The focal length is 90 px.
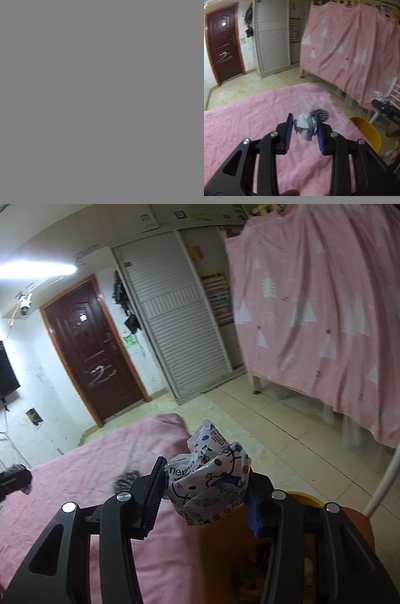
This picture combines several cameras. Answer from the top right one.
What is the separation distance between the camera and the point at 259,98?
0.303 meters

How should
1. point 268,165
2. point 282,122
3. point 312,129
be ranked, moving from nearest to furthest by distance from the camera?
point 268,165 < point 312,129 < point 282,122

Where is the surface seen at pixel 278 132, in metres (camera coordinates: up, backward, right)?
(-0.032, -0.080, -0.022)

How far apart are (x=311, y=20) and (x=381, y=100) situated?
65.31 inches

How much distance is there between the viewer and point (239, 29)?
132.3 cm

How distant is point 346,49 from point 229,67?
2532mm

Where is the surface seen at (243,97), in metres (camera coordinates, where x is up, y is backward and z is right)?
(0.005, -1.435, -1.059)

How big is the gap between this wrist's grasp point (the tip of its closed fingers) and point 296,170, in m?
0.112

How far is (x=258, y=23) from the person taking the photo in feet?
3.802

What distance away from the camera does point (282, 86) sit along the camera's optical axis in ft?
5.530

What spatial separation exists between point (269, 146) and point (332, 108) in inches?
9.45

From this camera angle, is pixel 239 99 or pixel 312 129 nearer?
pixel 312 129

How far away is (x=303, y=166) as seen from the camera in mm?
148

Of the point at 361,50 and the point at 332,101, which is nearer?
the point at 332,101

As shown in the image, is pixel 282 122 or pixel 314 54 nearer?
pixel 282 122

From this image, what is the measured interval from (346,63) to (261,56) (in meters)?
1.565

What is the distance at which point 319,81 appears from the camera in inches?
68.28

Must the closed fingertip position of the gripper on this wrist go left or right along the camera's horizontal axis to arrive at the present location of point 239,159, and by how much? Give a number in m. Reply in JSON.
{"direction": "left", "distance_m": 0.053}

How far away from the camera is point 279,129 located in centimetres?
8.9

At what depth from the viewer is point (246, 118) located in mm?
237

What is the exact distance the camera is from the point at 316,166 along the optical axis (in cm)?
14.7

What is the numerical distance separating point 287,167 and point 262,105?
201 mm

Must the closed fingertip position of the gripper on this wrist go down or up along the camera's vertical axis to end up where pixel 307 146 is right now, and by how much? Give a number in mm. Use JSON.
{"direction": "down", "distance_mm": 78}

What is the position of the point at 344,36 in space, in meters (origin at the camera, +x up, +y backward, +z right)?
(0.817, -0.942, 0.569)

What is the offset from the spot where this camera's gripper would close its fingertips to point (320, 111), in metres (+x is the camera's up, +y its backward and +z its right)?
(-0.009, -0.135, 0.053)

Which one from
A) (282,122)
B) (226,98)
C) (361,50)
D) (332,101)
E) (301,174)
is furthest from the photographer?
(226,98)

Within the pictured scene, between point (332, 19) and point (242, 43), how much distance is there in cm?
200.7
